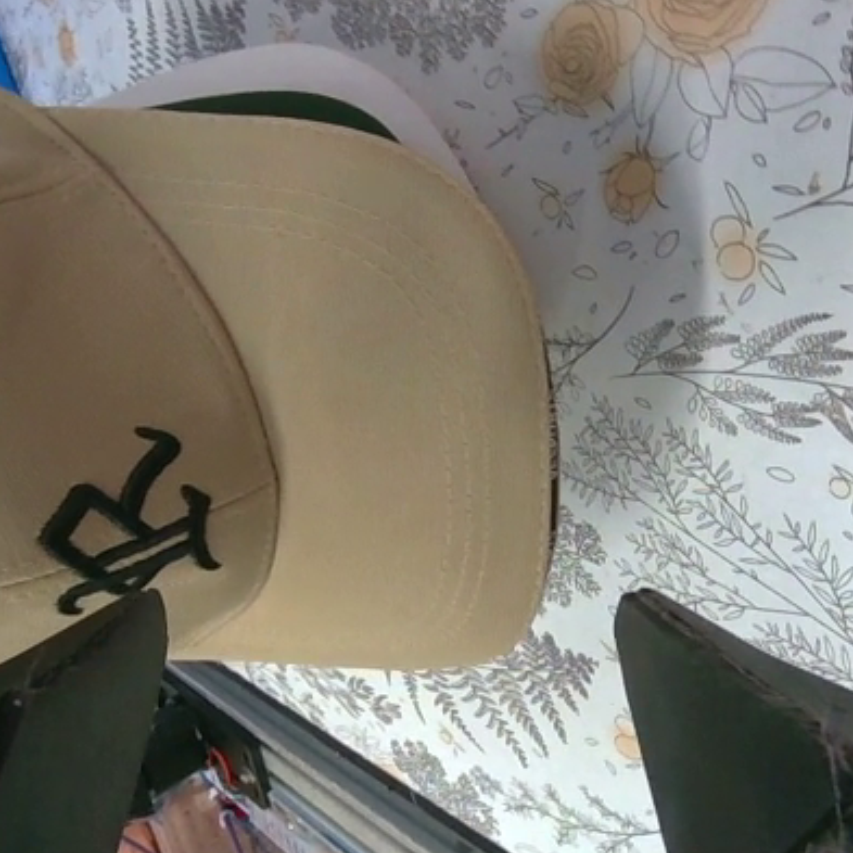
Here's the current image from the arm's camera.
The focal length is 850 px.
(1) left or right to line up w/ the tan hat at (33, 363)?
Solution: Hmm, left.
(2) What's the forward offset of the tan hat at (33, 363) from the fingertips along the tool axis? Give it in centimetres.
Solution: Roughly 6.5 centimetres.
